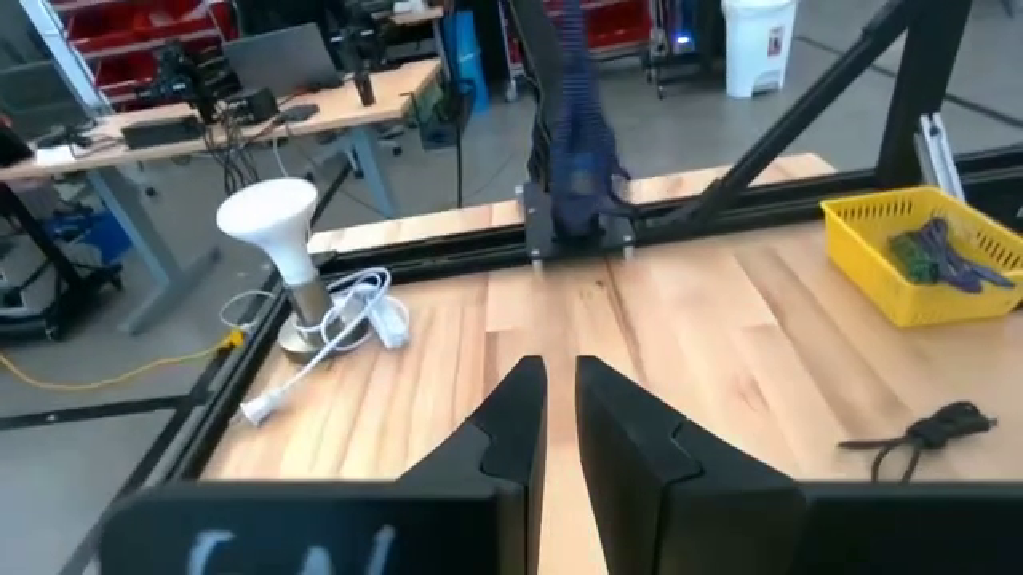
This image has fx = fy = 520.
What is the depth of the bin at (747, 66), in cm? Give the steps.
Actual size ≈ 37.0 cm
Opposite edges: (726, 49), (788, 49)
Size in the image = 788 - 726 = 62 px
Distance from the camera = focal length * actual size / size in the image = 520 * 37.0 / 62 = 310.3 cm
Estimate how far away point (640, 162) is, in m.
2.83
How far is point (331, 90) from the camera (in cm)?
198.0
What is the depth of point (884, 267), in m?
0.43
